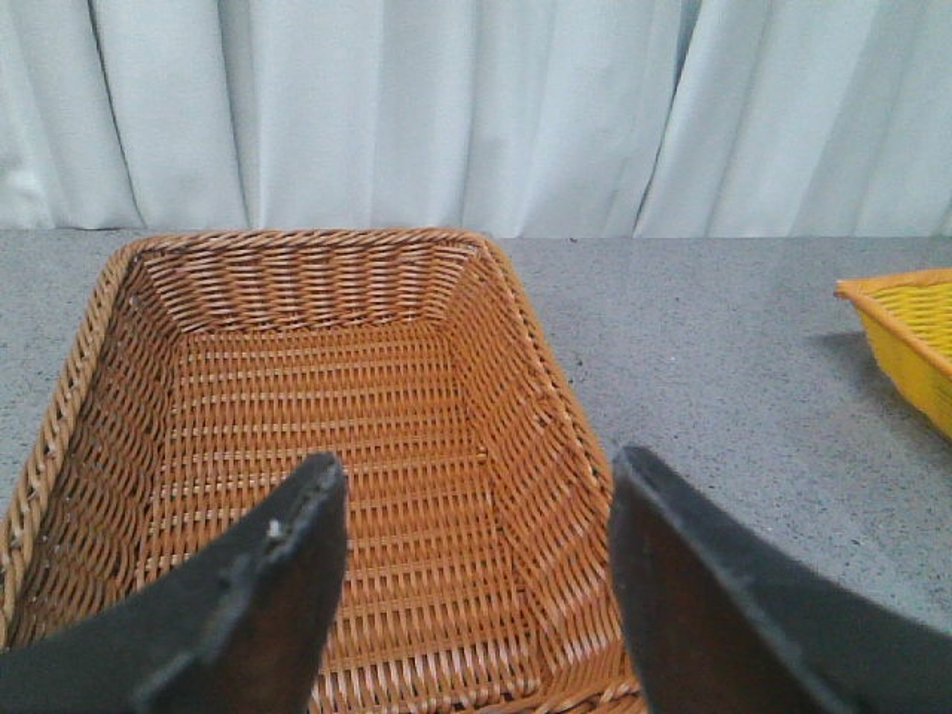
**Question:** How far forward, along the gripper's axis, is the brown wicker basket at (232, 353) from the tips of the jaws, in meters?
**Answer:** 0.318

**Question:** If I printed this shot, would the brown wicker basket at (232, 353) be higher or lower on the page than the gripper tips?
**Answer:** higher

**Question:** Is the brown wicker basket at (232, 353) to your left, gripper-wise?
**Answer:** yes

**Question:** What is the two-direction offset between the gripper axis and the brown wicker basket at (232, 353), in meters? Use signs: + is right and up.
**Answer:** [-0.144, -0.100]

